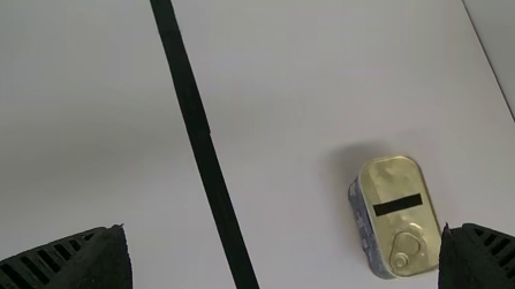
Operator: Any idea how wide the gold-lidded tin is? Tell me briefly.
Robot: I'd estimate 67mm.
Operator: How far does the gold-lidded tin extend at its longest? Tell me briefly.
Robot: I'd guess 99mm.
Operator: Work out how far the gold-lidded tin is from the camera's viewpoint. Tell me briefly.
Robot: It's roughly 370mm from the lens.
